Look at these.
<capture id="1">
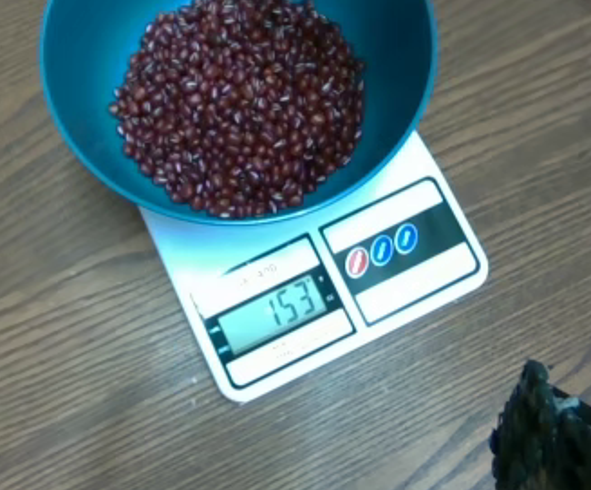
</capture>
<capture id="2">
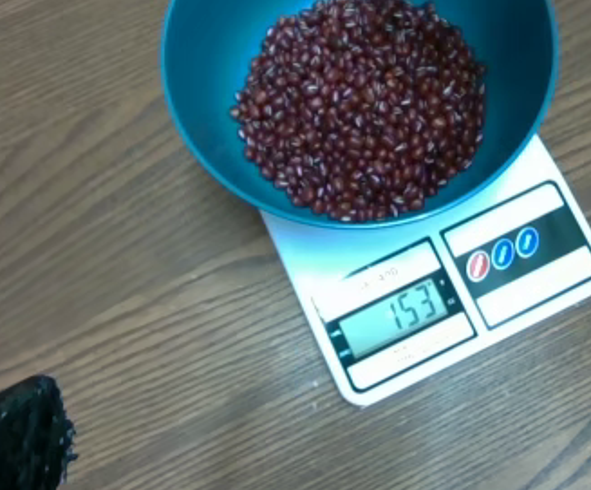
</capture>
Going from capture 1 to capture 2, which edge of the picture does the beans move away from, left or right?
Left.
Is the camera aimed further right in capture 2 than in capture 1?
No.
